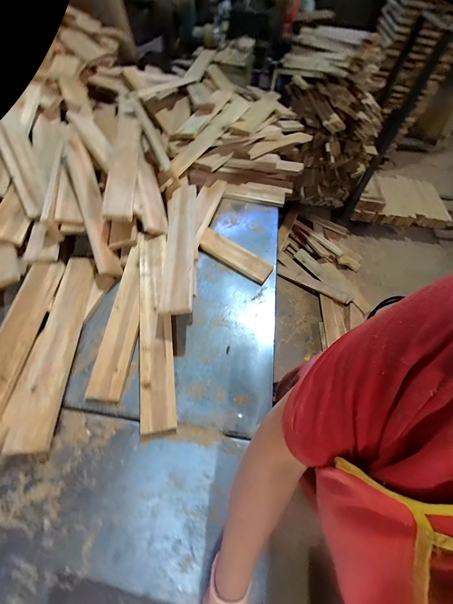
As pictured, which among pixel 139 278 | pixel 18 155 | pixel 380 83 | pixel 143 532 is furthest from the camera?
pixel 380 83

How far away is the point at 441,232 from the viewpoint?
1996 millimetres

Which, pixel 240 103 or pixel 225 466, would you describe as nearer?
pixel 225 466

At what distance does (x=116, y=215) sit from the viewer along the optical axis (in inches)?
26.59

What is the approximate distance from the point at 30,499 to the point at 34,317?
40.4 cm

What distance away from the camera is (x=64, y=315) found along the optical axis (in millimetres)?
645

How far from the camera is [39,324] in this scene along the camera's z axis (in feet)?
2.034

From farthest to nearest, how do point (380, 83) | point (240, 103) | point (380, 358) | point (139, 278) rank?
point (380, 83) > point (240, 103) > point (139, 278) > point (380, 358)

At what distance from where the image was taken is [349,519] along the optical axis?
19.3cm

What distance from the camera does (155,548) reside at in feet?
1.477

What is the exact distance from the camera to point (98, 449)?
0.522m

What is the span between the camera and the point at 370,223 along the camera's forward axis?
2.110 m

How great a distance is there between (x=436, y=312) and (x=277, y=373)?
134.5 cm

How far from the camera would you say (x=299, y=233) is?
6.596 feet

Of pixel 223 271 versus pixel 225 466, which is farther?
pixel 223 271

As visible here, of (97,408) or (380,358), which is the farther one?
(97,408)

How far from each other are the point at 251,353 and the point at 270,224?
0.546 meters

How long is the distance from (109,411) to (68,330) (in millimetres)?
248

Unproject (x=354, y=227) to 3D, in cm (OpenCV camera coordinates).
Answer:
(120.8, -69.8, 221.2)

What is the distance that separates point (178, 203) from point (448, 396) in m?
0.839

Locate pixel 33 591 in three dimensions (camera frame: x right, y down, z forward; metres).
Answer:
(-0.339, 0.509, 0.413)

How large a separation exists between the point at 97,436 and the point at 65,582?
0.227 meters

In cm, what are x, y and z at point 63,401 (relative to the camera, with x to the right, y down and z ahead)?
(-38.3, 23.4, 55.1)
